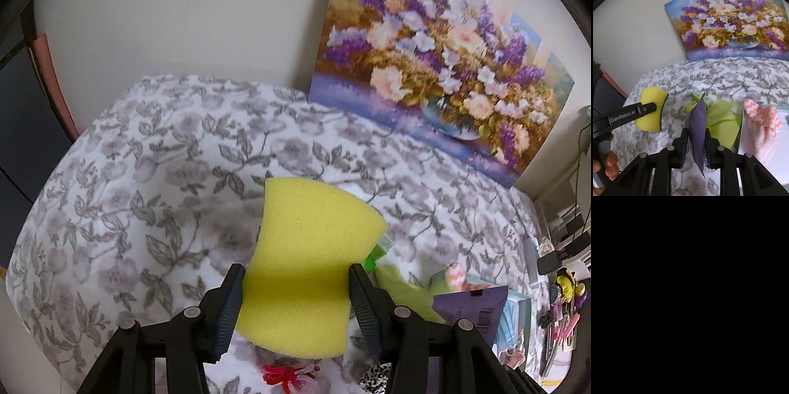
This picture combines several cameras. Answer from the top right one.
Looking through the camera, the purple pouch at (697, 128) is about 100 mm away.
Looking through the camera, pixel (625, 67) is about 801 mm away.
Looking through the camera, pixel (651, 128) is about 164 mm away.
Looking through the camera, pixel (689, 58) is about 510 mm away.
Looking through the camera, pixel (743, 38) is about 317 mm away.
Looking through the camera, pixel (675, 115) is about 330 mm away.
